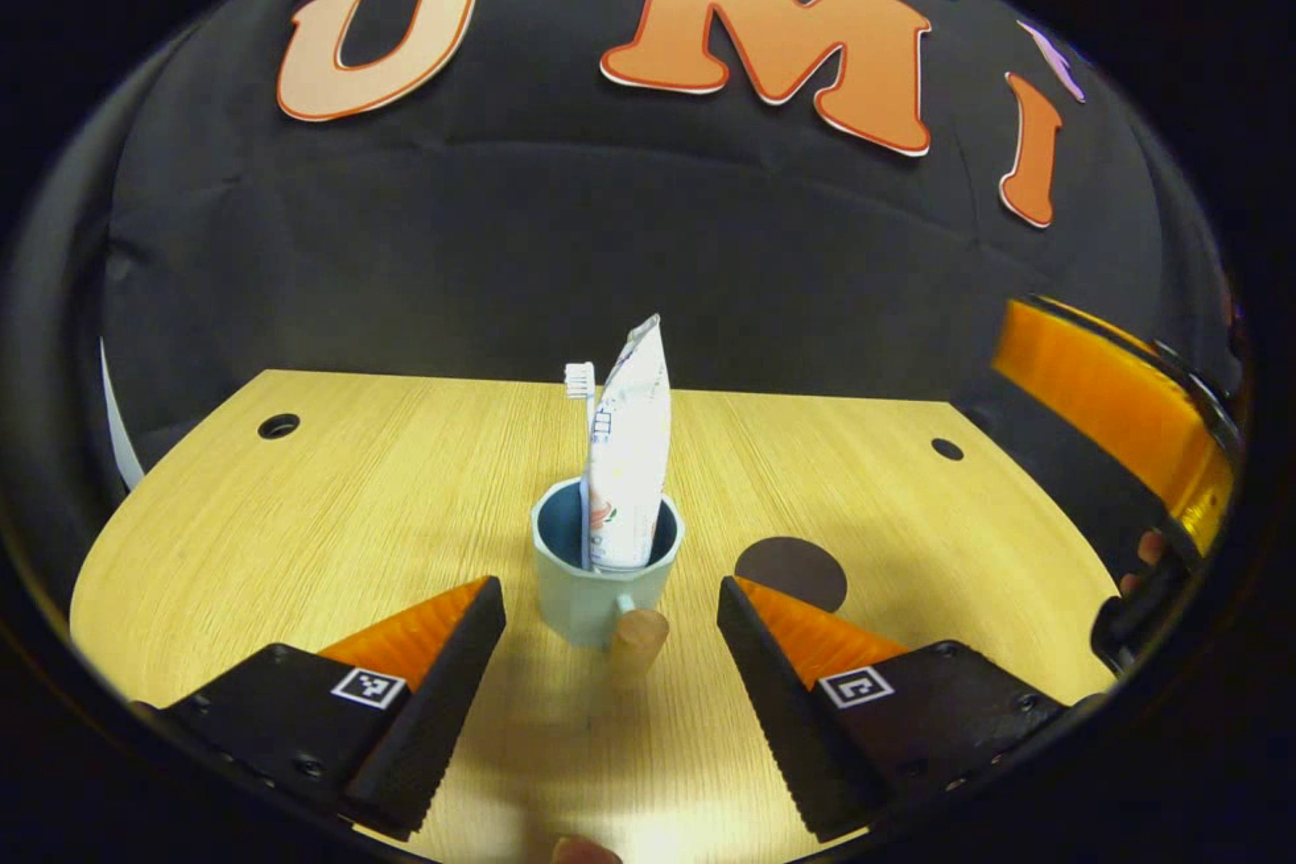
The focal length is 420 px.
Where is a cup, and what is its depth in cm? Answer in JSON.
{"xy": [591, 598], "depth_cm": 18.7}
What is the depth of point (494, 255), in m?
0.42
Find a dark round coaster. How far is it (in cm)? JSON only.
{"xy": [791, 565], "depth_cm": 29.6}
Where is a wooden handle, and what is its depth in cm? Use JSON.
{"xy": [644, 628], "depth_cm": 14.8}
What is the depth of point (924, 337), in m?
0.50
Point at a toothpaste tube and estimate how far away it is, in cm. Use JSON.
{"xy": [632, 413], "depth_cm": 19.8}
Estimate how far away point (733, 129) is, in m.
0.33
